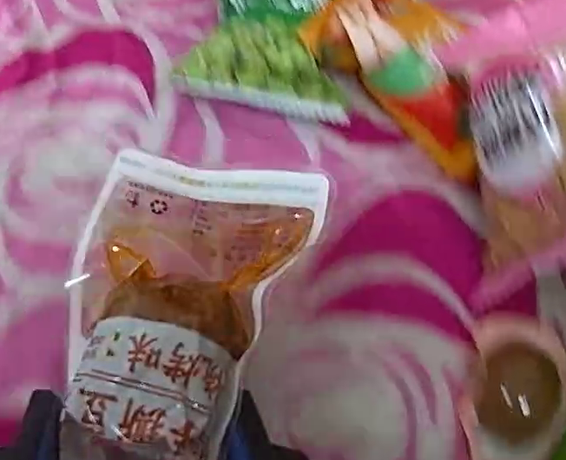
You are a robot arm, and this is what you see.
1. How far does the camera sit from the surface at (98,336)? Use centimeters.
10.5
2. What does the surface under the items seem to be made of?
It seems to be made of patterned fabric.
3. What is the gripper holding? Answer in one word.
Packet
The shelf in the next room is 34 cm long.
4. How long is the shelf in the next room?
The shelf in the next room is 34 cm long.
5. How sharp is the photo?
Somewhat blurry
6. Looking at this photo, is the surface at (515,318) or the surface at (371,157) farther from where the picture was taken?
surface at (371,157)
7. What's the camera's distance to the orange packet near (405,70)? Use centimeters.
16.5
